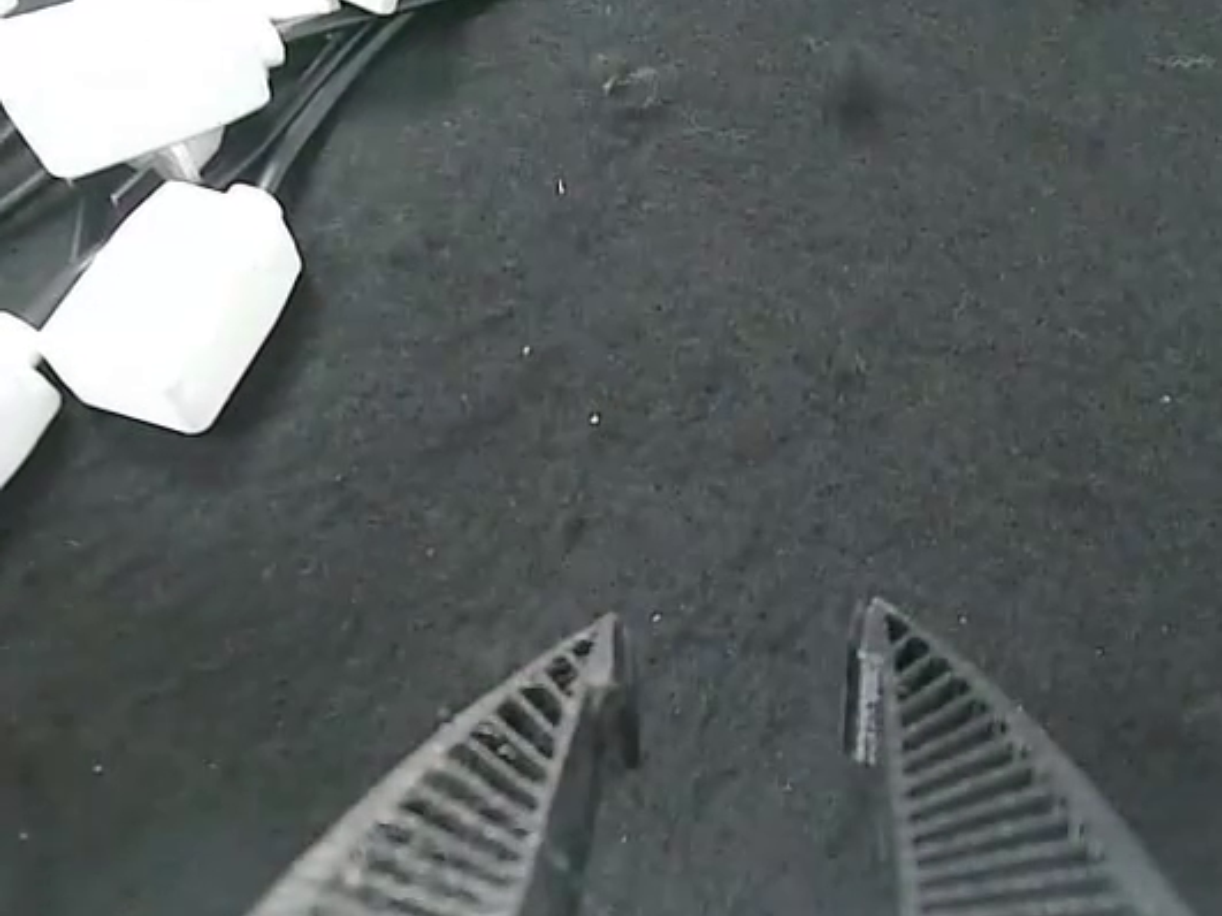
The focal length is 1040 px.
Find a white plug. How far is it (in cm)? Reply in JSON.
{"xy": [155, 334], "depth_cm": 19.5}
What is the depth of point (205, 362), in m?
0.201
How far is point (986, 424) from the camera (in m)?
0.218
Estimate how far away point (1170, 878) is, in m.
0.183
